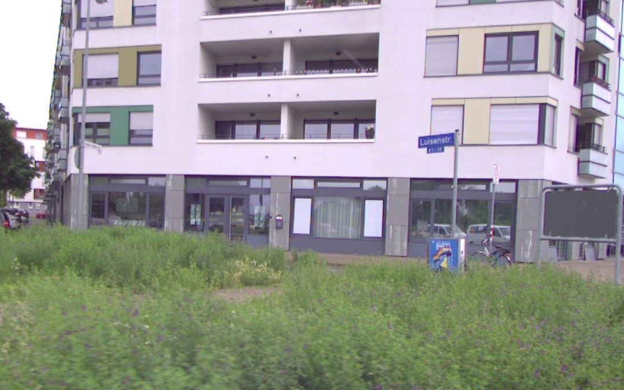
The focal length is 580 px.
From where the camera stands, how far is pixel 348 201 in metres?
26.3

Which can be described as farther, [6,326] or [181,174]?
[181,174]

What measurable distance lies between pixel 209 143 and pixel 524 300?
22.6 metres

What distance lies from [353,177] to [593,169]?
34.2ft

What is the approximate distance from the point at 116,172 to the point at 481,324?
79.4 ft

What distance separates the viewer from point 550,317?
5.07m

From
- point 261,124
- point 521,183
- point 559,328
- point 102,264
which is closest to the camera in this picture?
point 559,328

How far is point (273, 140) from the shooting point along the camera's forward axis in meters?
29.6

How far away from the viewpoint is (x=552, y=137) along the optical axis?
25681mm

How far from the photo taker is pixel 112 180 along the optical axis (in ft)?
89.9

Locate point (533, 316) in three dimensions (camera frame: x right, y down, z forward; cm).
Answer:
(176, 96, 495)

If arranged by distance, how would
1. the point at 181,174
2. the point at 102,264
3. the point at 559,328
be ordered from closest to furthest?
1. the point at 559,328
2. the point at 102,264
3. the point at 181,174

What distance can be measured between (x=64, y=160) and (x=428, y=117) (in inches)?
805

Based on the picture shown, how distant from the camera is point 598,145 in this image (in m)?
27.9

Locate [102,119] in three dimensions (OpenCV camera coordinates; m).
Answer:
(-10.36, -3.65, 27.56)

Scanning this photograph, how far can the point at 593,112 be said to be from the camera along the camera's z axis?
28.6m

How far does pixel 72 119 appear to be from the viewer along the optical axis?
28621 millimetres

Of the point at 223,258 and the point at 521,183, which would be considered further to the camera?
the point at 521,183

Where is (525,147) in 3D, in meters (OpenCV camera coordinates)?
(8.42, -1.78, 25.07)

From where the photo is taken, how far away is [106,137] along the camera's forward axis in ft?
90.4

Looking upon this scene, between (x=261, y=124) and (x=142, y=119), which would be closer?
(x=142, y=119)

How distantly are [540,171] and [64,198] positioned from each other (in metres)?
25.8

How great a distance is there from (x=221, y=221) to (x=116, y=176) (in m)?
5.76
